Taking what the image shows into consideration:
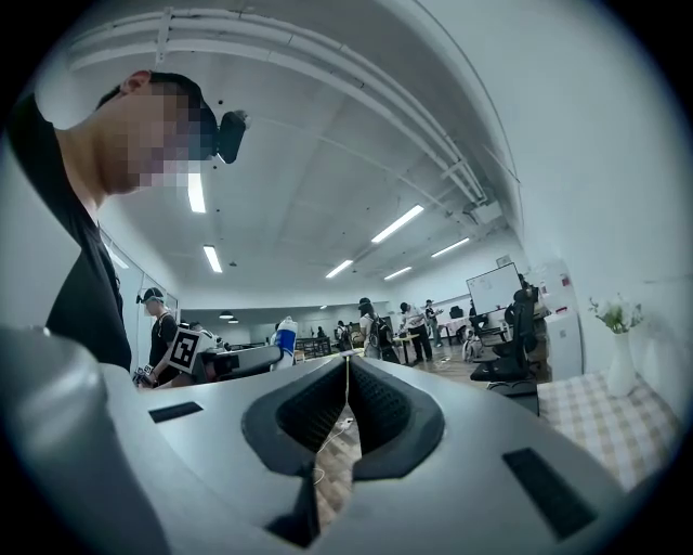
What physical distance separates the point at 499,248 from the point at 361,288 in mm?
4917

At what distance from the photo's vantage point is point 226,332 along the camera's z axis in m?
5.469

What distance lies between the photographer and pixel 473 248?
187.52 inches

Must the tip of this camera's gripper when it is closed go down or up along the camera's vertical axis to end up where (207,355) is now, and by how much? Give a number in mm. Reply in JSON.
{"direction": "down", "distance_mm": 67}

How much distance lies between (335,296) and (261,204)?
382.7 cm

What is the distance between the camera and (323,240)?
14.961 ft

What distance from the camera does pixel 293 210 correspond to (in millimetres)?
3321

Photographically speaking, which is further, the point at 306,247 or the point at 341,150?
the point at 306,247

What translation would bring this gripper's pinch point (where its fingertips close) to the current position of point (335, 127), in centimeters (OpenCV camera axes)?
(-16.6, -213.6, 173.2)

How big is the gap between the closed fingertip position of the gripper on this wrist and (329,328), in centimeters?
587.8

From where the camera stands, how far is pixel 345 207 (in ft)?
11.387

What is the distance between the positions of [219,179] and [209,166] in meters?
0.301

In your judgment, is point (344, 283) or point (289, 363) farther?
point (344, 283)

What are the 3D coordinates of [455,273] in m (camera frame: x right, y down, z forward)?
(3.861, -0.063, 5.252)

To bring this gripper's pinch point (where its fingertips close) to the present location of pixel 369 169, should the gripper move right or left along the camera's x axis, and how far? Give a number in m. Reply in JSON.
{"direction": "right", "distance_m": 0.401}

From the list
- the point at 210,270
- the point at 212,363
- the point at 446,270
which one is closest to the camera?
the point at 212,363

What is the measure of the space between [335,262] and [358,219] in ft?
7.492

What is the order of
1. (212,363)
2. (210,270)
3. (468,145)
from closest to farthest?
(212,363) → (468,145) → (210,270)

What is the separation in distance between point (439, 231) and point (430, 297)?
2.546 meters

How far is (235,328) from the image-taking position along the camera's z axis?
18.501 ft

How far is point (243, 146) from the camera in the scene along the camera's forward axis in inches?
70.24

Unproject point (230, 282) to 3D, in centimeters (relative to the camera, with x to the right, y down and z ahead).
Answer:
(-364.1, 21.4, 445.2)

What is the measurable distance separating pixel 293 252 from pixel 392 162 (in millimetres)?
3674

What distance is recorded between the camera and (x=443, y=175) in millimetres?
1698

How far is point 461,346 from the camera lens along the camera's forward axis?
12.648ft

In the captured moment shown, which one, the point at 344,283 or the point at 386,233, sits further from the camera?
the point at 344,283

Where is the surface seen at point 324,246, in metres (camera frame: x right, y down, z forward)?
(-0.697, -0.870, 4.857)
